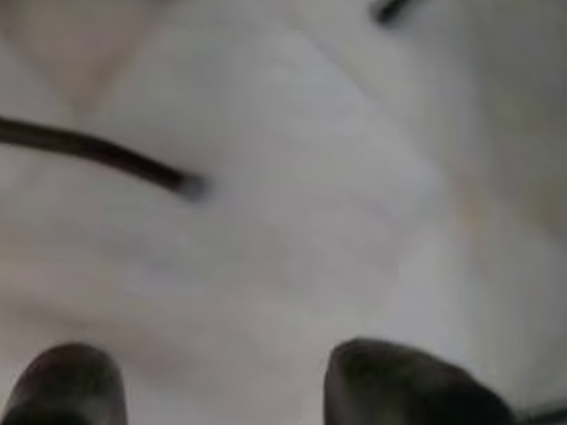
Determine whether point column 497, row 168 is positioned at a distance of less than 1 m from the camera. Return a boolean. true
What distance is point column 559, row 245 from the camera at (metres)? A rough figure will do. 0.84
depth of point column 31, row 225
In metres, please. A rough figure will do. 0.75
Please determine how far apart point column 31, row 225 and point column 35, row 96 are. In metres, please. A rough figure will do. 0.14
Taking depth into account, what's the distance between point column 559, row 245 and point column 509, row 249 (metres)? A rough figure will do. 0.05
